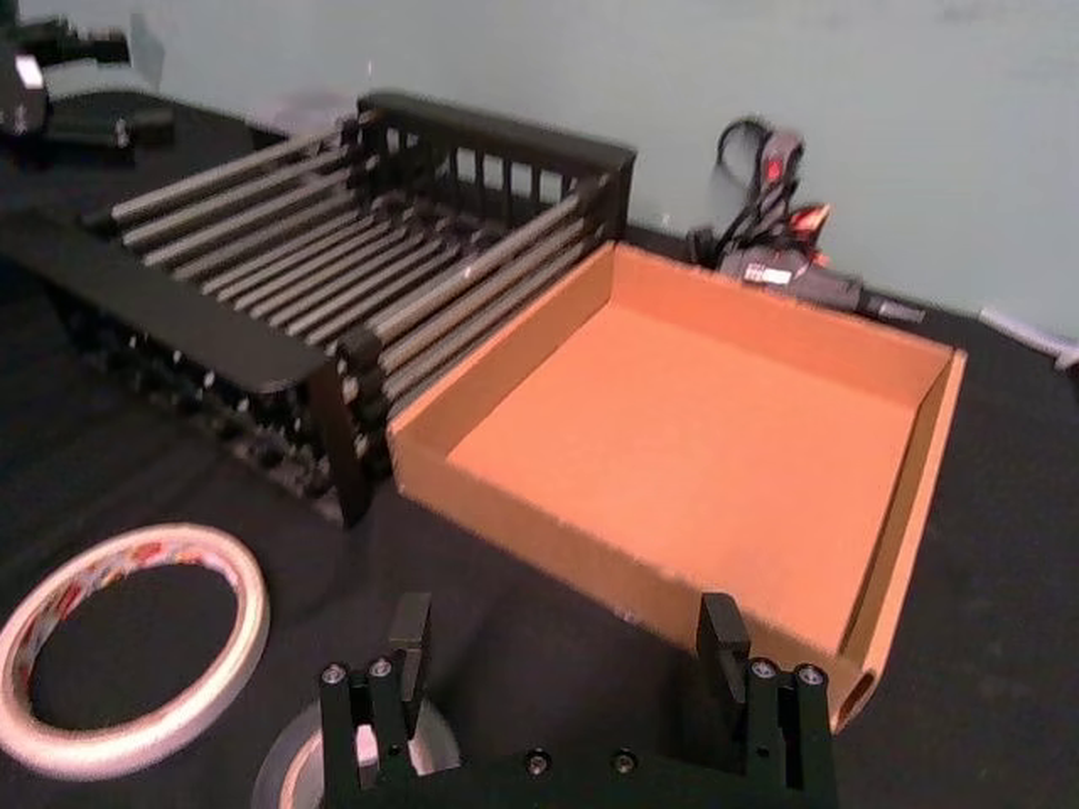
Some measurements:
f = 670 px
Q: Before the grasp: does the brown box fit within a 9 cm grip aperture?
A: no
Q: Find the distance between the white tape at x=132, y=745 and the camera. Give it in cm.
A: 21.0 cm
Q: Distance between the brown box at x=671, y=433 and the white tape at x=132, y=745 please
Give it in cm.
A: 25.2 cm
